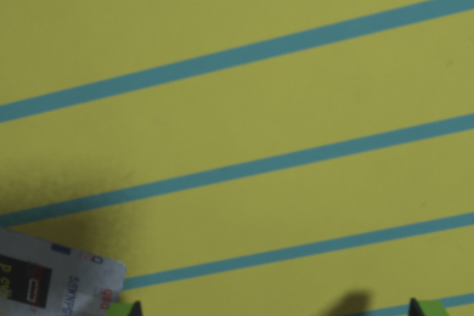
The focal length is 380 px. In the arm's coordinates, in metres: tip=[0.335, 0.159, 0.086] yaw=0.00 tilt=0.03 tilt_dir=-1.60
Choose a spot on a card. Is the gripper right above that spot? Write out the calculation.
Card: at (32, 311)
Going straight down, the gripper lands at: (274, 269)
Offset right in the picture ≈ -0.094 m
Offset up in the picture ≈ -0.018 m
Picture right, in the arm's axes = (cos(yaw), sin(yaw)) = (cos(0.00), sin(0.00)) = (1.000, 0.000)
Picture up, in the arm's axes = (-sin(yaw), cos(yaw)) = (0.000, 1.000)
Move = offset right × picture right + offset up × picture up = -0.094 × (1.000, 0.000) + (-0.018) × (0.000, 1.000) = (-0.094, -0.018) m
Target = tip + move = (0.335, 0.159) + (-0.094, -0.018) = (0.241, 0.141) m
Length of the move = √((-0.094)² + (-0.018)²) = 0.096 m
Lined up (within 0.02 m)? 0.096 ≥ 0.02, so no
